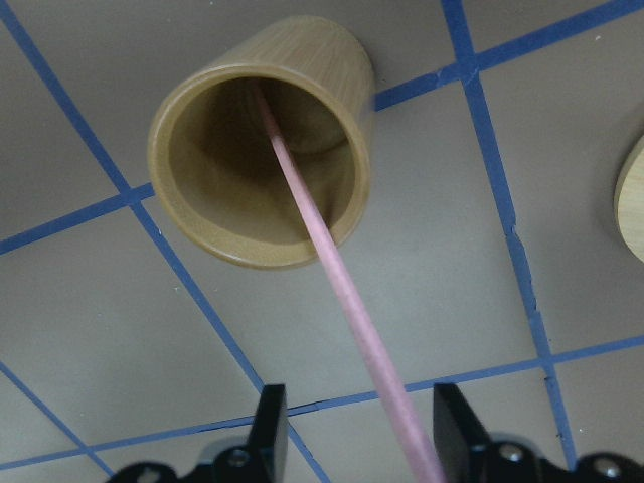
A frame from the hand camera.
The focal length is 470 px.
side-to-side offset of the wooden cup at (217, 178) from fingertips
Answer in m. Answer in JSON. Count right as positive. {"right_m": -0.06}
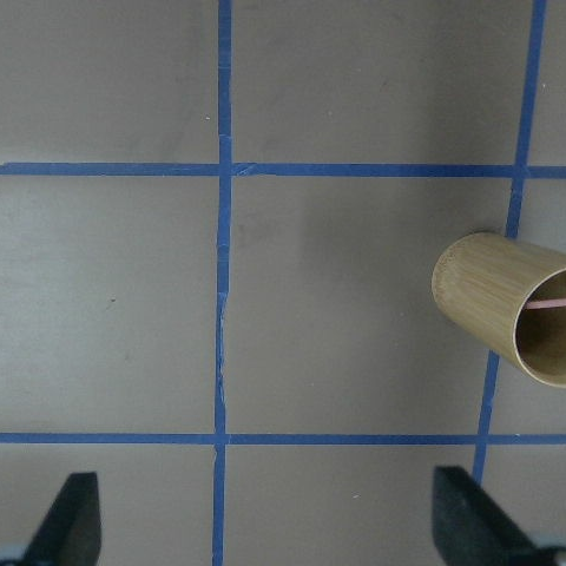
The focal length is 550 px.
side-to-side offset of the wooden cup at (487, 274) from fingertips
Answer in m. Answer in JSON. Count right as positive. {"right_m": 0.17}
